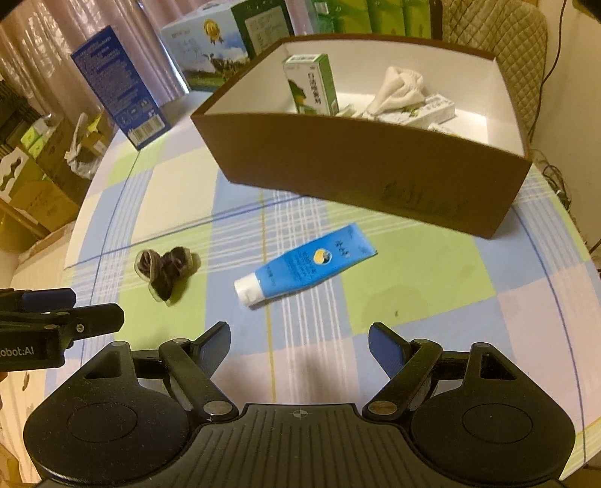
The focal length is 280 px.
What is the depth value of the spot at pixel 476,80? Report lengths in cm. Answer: Looks like 28.7 centimetres.
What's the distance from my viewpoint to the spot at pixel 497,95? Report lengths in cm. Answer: Close to 25.6 centimetres.
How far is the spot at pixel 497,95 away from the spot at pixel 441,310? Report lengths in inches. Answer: 11.7 inches
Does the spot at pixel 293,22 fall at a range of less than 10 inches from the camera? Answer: No.
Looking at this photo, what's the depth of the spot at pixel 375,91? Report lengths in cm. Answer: It's roughly 39.4 centimetres from the lens.
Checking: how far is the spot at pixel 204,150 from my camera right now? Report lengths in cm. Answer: Roughly 42.9 centimetres.
